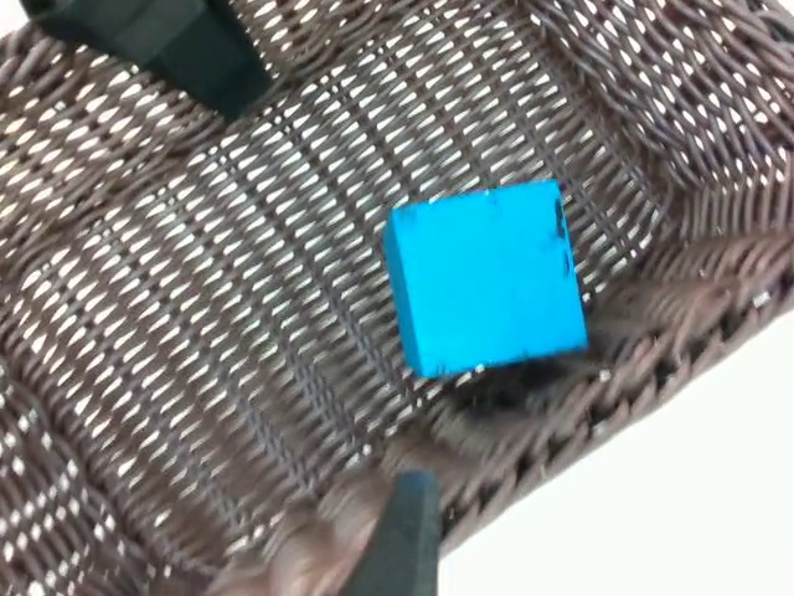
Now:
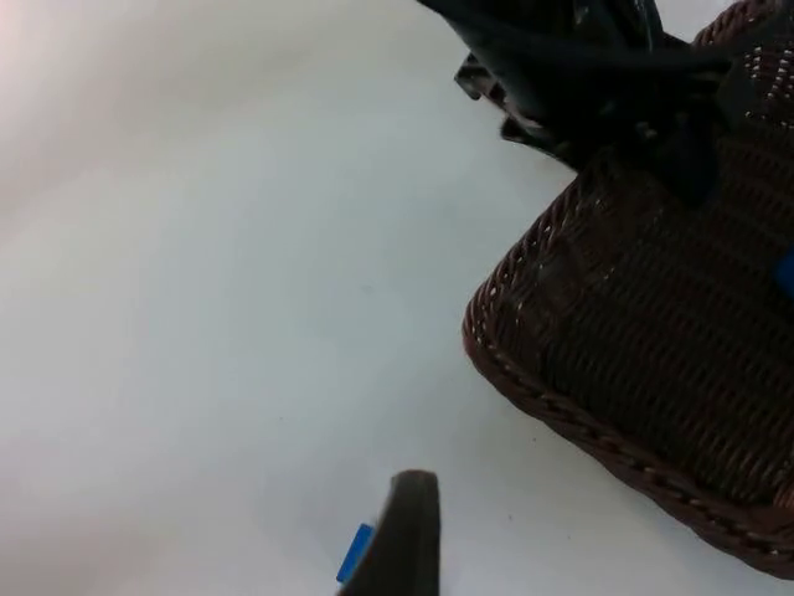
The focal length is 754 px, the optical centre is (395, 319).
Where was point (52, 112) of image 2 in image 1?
out of view
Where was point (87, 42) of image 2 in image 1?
out of view
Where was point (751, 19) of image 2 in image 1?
out of view
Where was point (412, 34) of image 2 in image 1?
out of view
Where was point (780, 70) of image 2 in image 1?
out of view
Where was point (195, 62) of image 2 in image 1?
out of view
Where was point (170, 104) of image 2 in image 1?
out of view
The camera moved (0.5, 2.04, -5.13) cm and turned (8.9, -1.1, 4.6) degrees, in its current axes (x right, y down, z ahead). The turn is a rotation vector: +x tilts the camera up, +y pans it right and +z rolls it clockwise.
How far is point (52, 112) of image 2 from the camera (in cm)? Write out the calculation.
In image 1: out of view, so can't triangulate
Depth by eye: about 52.1 cm
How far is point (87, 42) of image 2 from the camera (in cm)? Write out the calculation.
In image 1: out of view, so can't triangulate
Depth by eye: about 54.6 cm
